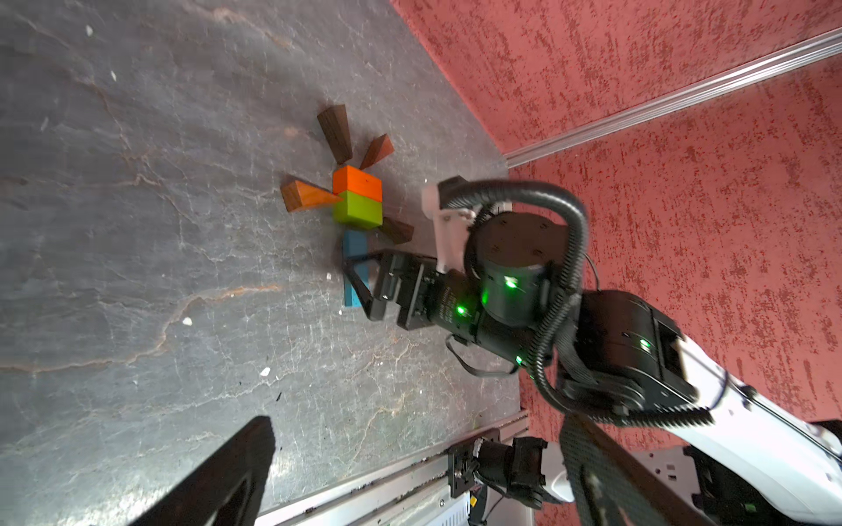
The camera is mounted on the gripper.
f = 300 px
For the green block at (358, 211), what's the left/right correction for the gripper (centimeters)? 7.4 cm left
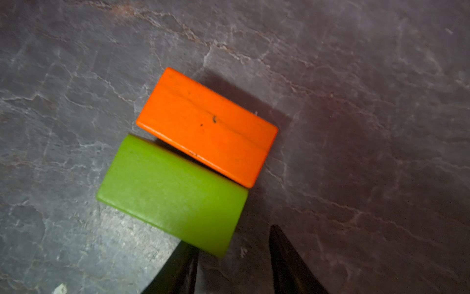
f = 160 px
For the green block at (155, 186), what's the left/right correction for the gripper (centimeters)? 3.4 cm left
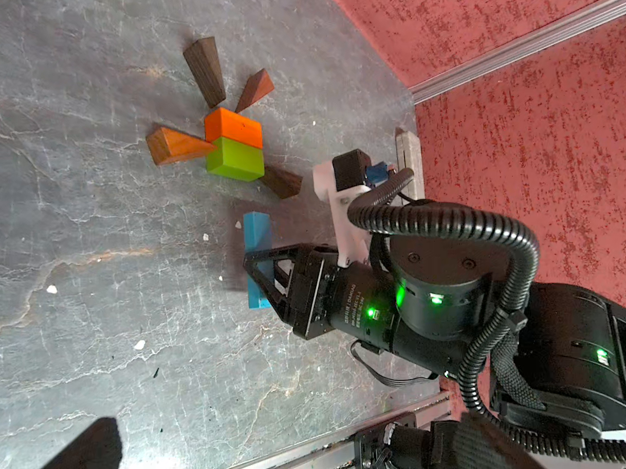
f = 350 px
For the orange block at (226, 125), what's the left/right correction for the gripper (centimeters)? 6.7 cm left
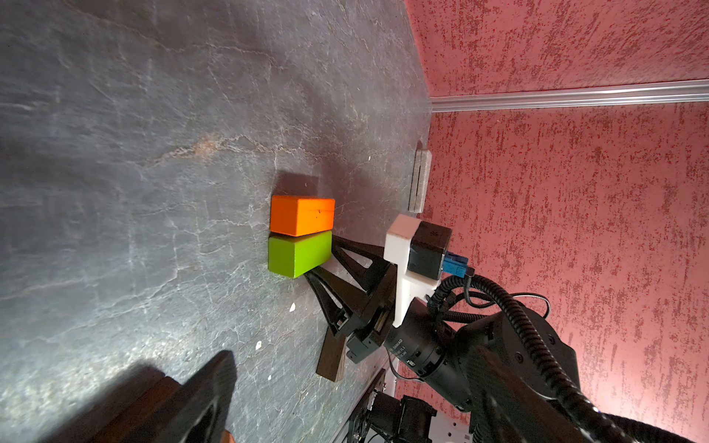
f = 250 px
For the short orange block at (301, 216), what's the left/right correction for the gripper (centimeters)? 4.2 cm left
